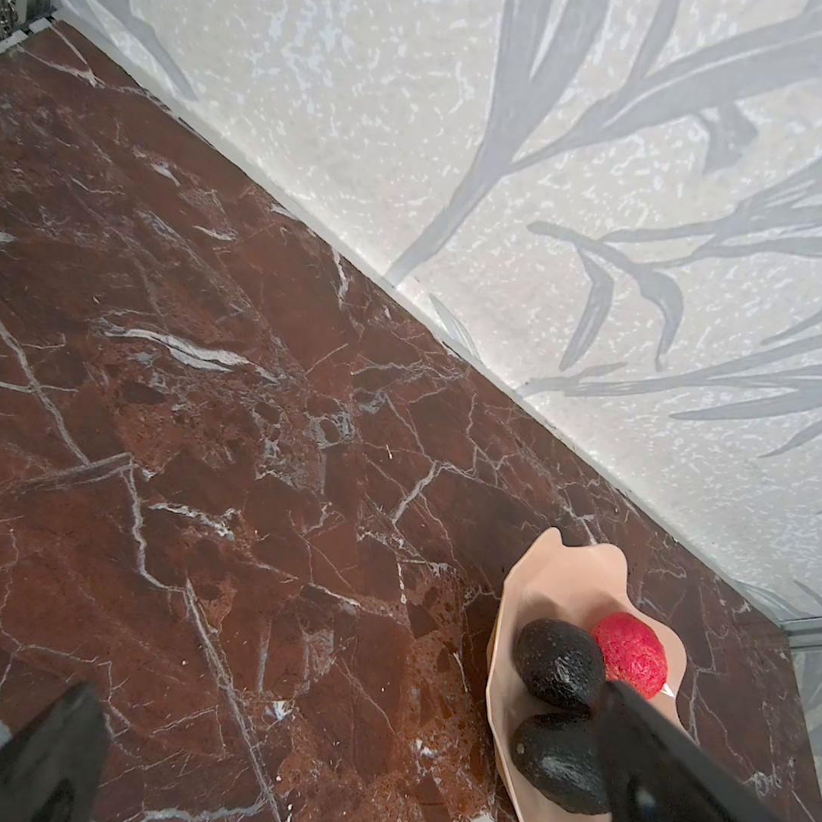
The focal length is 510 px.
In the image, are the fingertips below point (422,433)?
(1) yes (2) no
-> (1)
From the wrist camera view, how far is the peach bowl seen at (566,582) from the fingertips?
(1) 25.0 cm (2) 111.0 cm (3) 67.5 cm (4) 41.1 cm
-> (4)
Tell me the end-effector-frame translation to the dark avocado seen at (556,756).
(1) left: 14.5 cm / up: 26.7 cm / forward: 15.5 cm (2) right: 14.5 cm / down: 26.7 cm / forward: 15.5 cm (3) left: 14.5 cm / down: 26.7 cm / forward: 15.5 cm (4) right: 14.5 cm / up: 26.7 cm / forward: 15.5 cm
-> (2)
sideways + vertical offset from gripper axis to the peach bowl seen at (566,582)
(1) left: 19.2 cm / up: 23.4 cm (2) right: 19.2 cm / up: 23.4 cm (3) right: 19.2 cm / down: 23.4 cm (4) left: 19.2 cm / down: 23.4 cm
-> (3)
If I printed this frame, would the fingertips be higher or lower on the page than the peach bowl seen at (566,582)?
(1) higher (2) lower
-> (2)
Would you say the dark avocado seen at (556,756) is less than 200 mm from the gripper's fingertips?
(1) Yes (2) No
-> (2)
